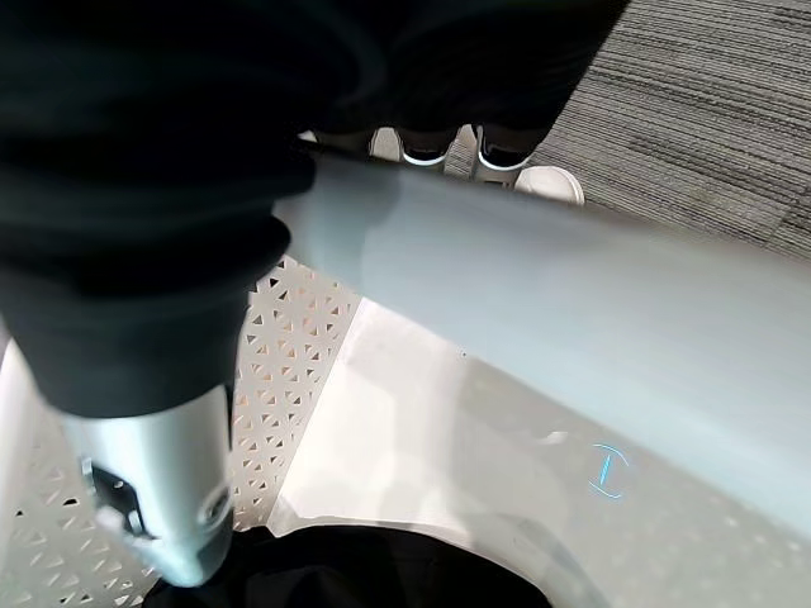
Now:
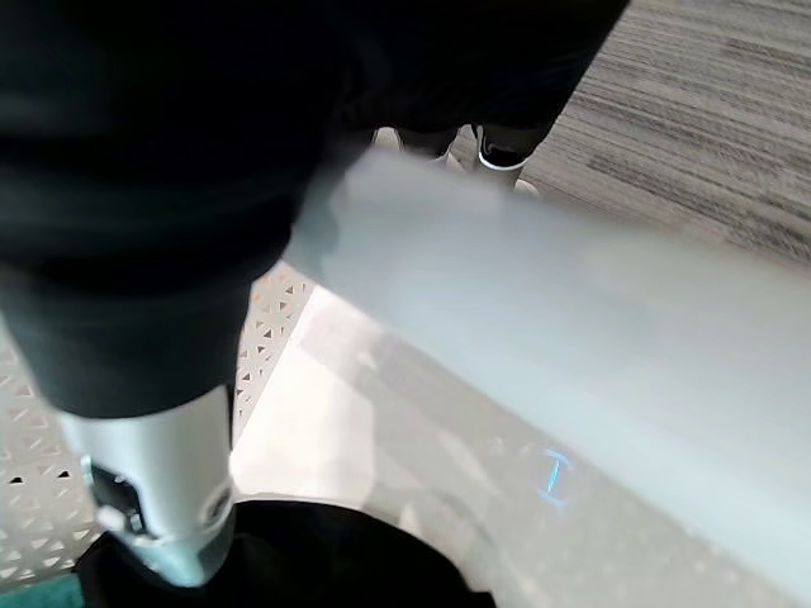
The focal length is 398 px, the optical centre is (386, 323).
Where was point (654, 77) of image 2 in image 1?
[697, 51]
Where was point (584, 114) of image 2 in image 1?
[623, 94]
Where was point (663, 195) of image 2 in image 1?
[712, 176]
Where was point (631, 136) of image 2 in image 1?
[675, 114]
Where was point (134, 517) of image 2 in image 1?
on the gripper
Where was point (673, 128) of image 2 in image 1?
[721, 104]
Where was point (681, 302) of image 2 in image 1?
out of view
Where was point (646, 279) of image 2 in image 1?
out of view
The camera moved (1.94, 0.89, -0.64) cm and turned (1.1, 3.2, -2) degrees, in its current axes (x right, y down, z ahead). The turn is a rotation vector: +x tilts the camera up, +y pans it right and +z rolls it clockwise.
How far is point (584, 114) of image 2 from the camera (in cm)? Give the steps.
In image 1: (623, 94)
Lens distortion: small
Without the rotation = (623, 94) rotated by (-1.1, -3.2, 2) degrees = (599, 119)
Shift in x = 599 - 584 = 15 px
Pixels from centre = 599 - 386 = 213 px
Depth = (focal length * move right - pixels from centre * move ahead) / shift = (398 * 1.94 - 213 * (-0.64)) / 15 = (772.12 - (-136.32)) / 15 = 908.44 / 15 = 60.6 cm
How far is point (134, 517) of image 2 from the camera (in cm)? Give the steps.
In image 1: it moves with the camera, so can't triangulate
Estimated depth ≈ 7.5 cm
